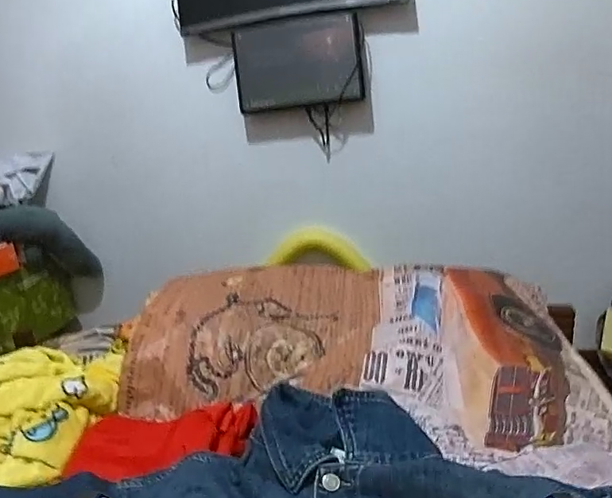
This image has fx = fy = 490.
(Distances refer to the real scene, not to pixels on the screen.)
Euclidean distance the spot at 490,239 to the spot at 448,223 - 15 centimeters
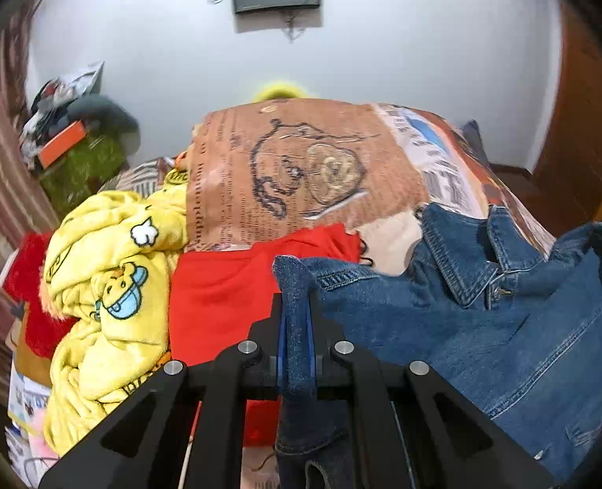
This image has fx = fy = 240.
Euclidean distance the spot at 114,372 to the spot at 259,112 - 50 centimeters
